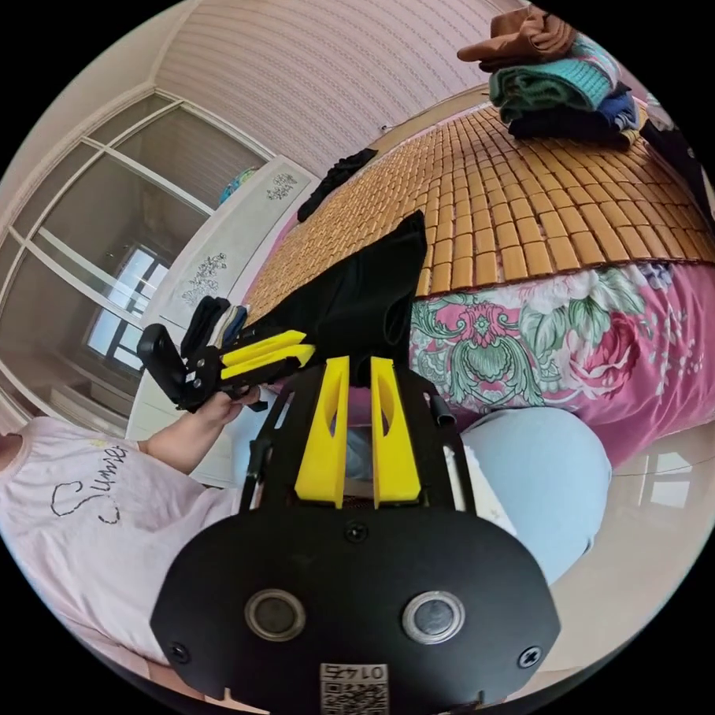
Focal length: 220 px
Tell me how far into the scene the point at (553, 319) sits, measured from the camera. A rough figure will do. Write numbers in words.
Five inches.
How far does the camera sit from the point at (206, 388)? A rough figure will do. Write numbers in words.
Eight inches.
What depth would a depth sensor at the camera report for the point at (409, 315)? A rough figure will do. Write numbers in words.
Eight inches.
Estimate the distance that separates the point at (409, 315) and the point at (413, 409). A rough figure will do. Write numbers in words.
Five inches.
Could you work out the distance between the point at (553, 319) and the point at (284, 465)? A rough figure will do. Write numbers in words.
Seven inches.
